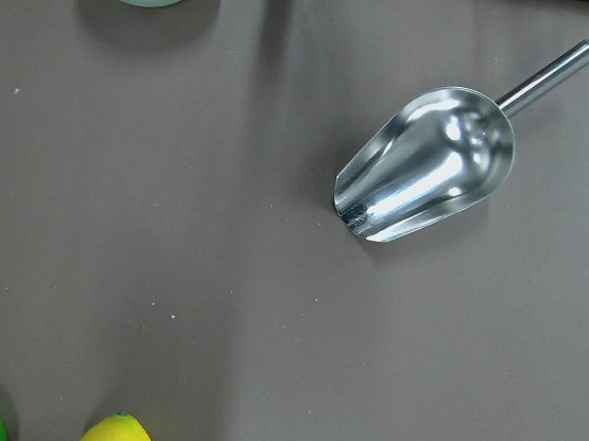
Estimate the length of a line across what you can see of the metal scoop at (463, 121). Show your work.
Actual size ≈ 8.7 cm
Edges: (442, 88), (501, 181)
Size in the image = √((501 - 442)² + (181 - 88)²) = 110 px
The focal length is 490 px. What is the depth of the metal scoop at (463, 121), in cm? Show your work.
Depth = focal length × actual size / size in the image = 490 × 8.7 / 110 = 38.8 cm
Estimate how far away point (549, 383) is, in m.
0.389
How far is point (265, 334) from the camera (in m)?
0.398
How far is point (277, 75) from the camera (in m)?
0.444
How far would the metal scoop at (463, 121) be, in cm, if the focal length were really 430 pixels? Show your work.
Depth = focal length × actual size / size in the image = 430 × 8.7 / 110 = 34.0 cm
